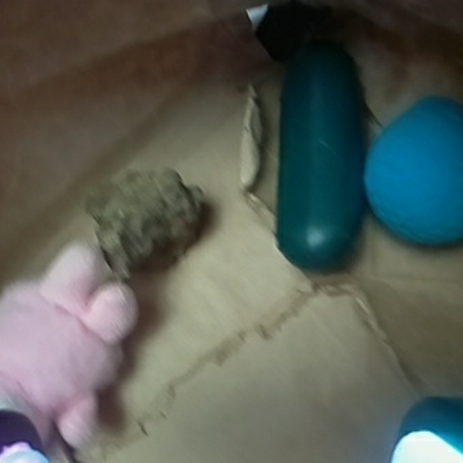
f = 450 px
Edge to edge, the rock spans 3.3 centimeters.
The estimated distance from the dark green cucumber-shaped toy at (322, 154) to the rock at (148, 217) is 5.5 centimeters.
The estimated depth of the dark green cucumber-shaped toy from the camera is 13.1 centimeters.
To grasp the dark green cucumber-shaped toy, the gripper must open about 2.5 centimeters.
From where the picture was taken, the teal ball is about 11.8 centimeters away.
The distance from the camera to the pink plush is 13.4 centimeters.
